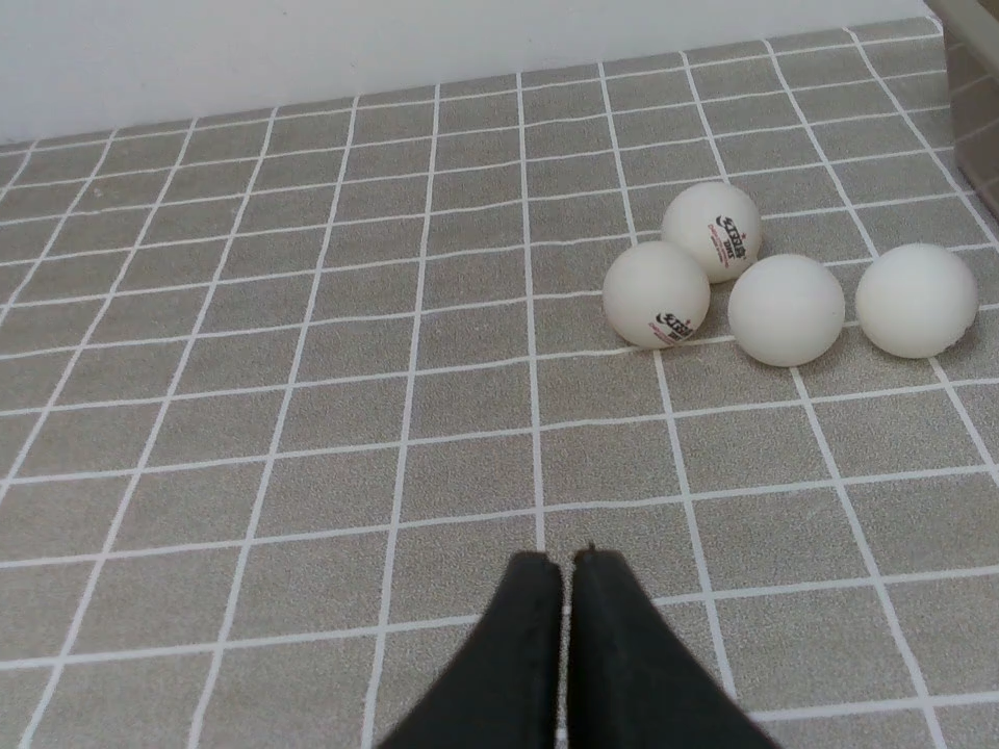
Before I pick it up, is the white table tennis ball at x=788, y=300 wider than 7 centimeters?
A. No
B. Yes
A
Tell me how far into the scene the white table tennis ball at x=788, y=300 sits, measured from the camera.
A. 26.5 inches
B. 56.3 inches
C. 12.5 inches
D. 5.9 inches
C
